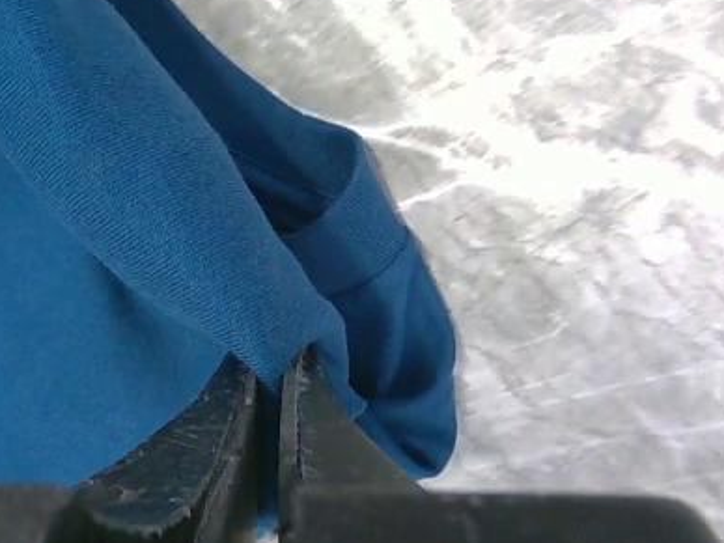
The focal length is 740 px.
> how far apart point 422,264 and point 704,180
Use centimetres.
approximately 7.3cm
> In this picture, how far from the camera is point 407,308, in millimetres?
approximately 195mm
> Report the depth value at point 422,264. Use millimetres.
approximately 201mm
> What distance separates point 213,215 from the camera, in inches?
approximately 5.1in
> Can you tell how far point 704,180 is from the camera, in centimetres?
approximately 19.0cm
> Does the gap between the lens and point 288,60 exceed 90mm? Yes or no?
yes
